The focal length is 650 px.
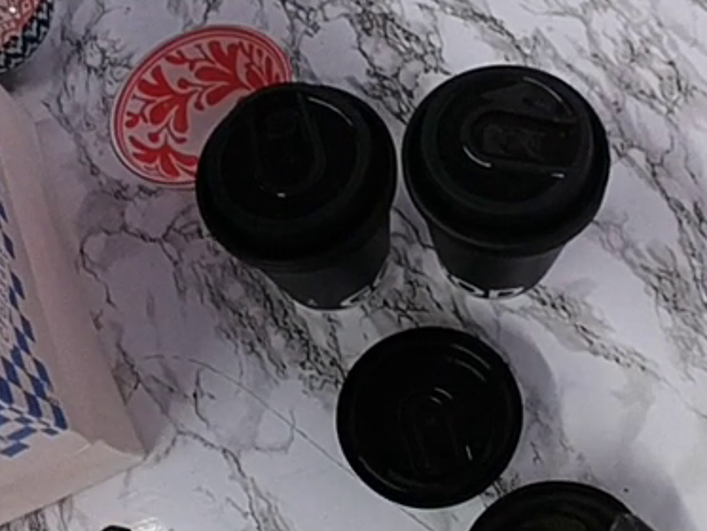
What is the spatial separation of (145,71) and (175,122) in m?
0.040

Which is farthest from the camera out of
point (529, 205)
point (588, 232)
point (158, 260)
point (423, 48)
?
point (423, 48)

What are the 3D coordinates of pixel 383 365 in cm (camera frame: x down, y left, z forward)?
(5.0, -1.5, 32.5)

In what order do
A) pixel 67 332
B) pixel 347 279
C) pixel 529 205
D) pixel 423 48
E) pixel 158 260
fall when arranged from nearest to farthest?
pixel 529 205
pixel 347 279
pixel 67 332
pixel 158 260
pixel 423 48

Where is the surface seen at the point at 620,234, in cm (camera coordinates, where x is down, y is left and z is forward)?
(-1.7, -15.7, 36.2)

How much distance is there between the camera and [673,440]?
1.034ft

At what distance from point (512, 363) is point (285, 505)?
14.4 cm

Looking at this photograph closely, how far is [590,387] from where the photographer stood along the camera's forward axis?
13.13 inches

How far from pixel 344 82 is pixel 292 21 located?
7.3 centimetres

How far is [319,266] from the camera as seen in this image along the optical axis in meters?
0.268

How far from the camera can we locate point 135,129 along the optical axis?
1.272ft

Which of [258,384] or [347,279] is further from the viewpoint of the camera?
[258,384]

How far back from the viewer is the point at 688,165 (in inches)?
14.60

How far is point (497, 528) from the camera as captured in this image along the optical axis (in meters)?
0.277

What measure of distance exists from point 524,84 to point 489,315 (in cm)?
14.1

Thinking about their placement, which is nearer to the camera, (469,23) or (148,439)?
(148,439)

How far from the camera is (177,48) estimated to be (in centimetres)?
39.2

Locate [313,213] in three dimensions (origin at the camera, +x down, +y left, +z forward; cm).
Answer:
(-2.1, 1.6, 25.9)

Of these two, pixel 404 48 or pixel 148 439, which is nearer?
pixel 148 439

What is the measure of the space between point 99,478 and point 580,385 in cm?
27.4

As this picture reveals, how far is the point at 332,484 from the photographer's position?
0.335 meters

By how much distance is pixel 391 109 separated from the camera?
0.415 m

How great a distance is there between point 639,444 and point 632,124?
0.658ft
